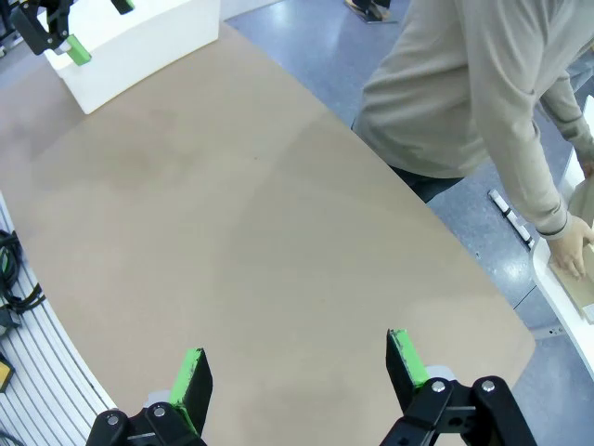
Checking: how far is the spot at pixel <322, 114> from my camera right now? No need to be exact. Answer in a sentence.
Seen from the camera, the spot at pixel <322, 114> lies at a depth of 61 cm.

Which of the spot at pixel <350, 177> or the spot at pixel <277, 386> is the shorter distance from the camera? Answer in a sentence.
Out of the spot at pixel <350, 177> and the spot at pixel <277, 386>, closest to the camera is the spot at pixel <277, 386>.

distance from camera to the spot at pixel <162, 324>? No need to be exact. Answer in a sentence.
The distance from the camera to the spot at pixel <162, 324> comes out to 44 cm.

